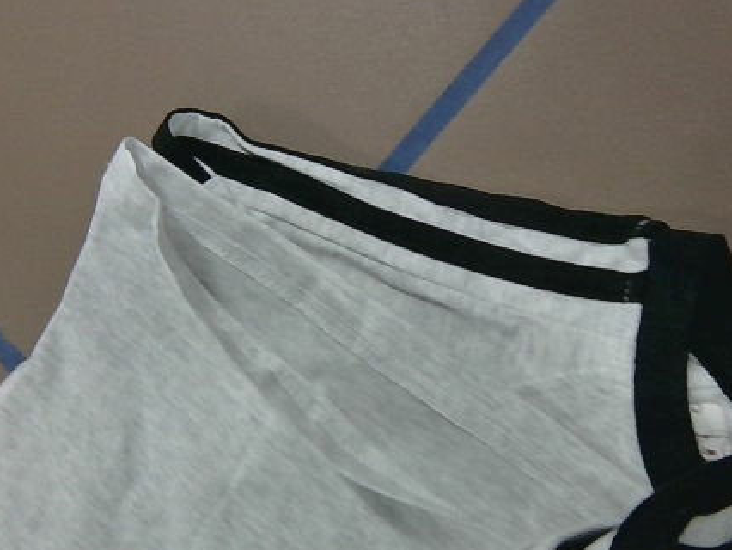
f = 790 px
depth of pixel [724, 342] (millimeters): 259
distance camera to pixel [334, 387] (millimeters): 301
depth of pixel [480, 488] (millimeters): 280
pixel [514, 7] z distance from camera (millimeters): 298
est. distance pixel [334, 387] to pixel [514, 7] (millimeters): 159
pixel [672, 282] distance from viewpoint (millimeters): 267
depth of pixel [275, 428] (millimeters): 305
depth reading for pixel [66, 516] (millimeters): 328
